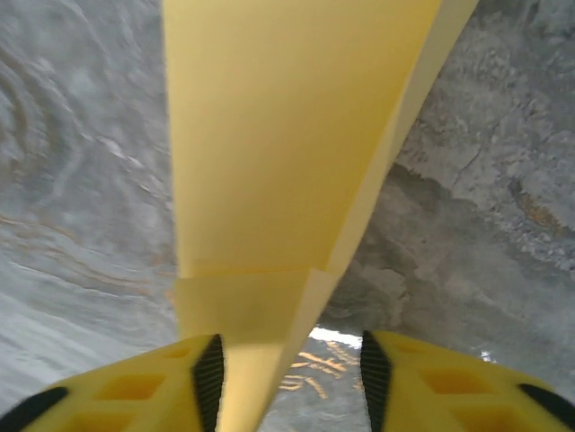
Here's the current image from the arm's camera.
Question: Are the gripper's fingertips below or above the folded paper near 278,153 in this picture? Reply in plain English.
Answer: The gripper's fingertips appear below the folded paper near 278,153 in the picture.

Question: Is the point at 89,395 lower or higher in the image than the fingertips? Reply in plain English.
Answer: In the image, the point at 89,395 appears lower than the fingertips.

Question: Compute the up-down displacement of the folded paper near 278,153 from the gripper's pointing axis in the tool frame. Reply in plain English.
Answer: About 0.047 m up.

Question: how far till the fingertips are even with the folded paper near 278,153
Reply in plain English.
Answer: Approximately 0.022 m.

